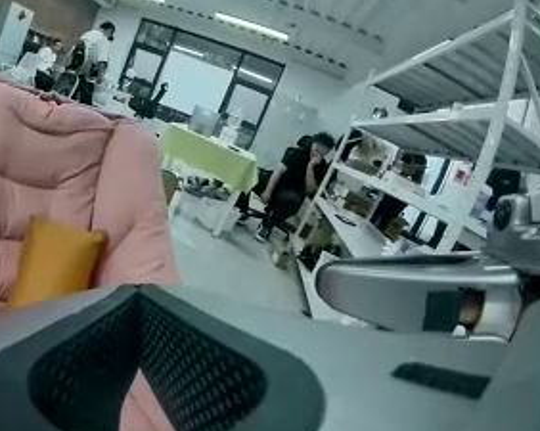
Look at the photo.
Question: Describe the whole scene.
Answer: This is a tilted view of a bright indoor workspace, with a pink padded seat holding an orange cushion on the left and white metal shelving on the right. A person in dark clothes sits near the shelves, close to a table with a light green cover, and other people are in the far left background. Grey gripper parts fill the bottom of the view.

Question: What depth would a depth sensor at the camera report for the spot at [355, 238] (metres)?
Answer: 2.10 meters

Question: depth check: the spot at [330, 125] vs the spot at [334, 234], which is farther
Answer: The spot at [330, 125]

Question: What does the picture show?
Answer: A robot or gripper camera's view of a workspace with a pink seat, a green-covered table, white shelves and a few people.

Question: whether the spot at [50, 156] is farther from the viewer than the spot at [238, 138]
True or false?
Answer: False

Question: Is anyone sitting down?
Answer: Yes, a person in dark clothes is.

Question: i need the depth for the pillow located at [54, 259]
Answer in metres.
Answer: 0.47 meters

